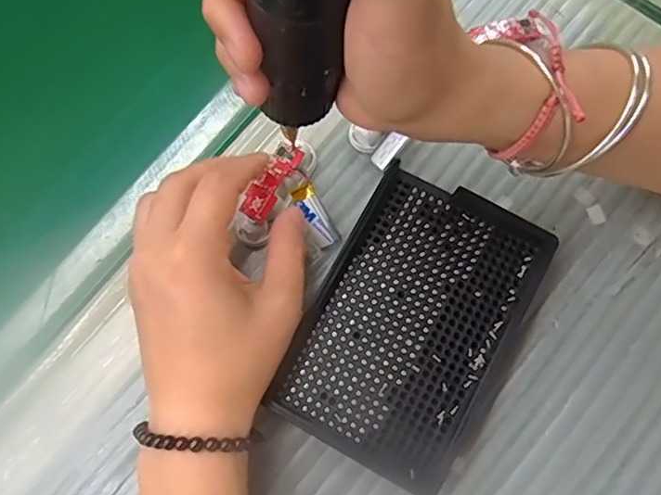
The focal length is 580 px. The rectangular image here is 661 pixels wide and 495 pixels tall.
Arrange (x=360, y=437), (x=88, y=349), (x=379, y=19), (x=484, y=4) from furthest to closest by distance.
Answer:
(x=484, y=4)
(x=88, y=349)
(x=360, y=437)
(x=379, y=19)

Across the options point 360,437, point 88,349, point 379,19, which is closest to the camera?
point 379,19

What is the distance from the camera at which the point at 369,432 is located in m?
0.27

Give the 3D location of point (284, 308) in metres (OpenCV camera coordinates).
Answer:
(-0.020, 0.027, 0.253)

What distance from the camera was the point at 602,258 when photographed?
304mm

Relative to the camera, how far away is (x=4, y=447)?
0.949 feet

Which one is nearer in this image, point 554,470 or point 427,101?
point 427,101

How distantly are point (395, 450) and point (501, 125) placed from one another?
0.502ft

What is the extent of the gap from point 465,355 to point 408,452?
0.05 m

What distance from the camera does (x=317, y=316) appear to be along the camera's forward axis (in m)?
0.28

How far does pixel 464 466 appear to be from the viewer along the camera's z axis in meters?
0.28

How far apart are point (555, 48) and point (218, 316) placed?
0.17 meters

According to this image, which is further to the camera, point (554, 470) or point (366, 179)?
point (366, 179)

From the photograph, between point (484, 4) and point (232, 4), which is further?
point (484, 4)

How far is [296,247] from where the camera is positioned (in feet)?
0.89

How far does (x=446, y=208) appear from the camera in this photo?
0.973 feet

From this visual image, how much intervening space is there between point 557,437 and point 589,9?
0.799 ft

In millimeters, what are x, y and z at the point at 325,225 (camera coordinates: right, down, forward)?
(-3, -11, 296)

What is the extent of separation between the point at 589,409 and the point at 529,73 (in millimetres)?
168

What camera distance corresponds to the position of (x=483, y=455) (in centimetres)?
28.5

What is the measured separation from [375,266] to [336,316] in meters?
0.03

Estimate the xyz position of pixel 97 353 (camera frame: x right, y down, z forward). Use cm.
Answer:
(-12.2, 5.5, 29.9)

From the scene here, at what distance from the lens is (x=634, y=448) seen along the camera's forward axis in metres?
0.28
